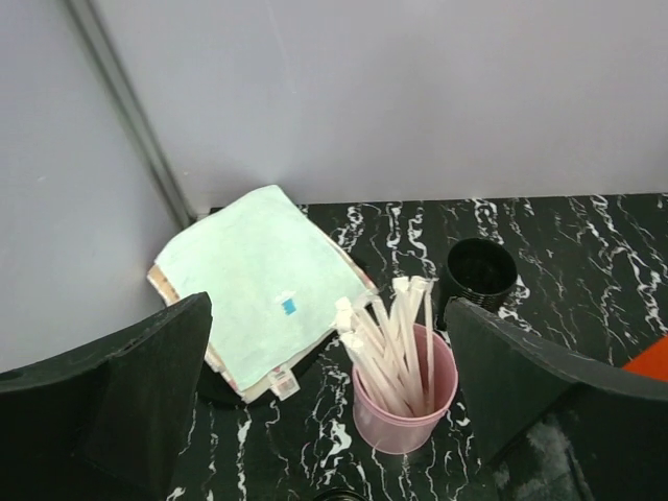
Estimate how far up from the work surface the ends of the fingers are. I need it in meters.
0.425 m.
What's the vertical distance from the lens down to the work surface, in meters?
0.556 m.
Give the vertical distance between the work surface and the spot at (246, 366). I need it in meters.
0.032 m.
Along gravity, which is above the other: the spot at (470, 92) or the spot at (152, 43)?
The spot at (152, 43).
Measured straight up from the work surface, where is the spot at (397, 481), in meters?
0.000 m.
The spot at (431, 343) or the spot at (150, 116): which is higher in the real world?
The spot at (150, 116).
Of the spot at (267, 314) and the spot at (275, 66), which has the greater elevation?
The spot at (275, 66).
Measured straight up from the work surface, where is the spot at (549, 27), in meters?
0.309 m.
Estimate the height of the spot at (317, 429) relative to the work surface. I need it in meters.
0.000 m.
